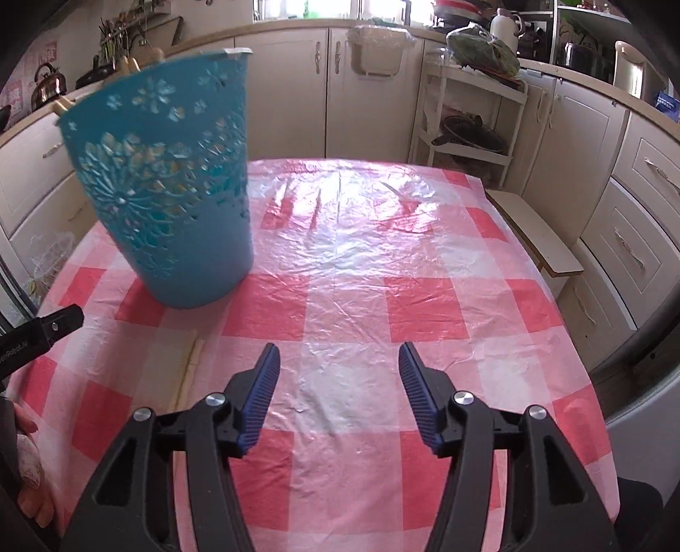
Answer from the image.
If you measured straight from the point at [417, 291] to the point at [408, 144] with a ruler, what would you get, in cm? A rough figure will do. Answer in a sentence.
The distance from the point at [417, 291] to the point at [408, 144] is 103 cm.
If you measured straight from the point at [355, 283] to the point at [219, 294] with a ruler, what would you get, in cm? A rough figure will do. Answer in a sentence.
The distance from the point at [355, 283] to the point at [219, 294] is 10 cm.
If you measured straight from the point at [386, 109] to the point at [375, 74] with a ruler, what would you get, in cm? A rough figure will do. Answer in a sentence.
The distance from the point at [386, 109] to the point at [375, 74] is 17 cm.
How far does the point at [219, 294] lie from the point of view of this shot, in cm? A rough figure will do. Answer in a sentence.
Looking through the camera, the point at [219, 294] is about 17 cm away.
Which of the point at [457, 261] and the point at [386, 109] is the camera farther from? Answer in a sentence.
Seen from the camera, of the point at [457, 261] and the point at [386, 109] the further one is the point at [386, 109].
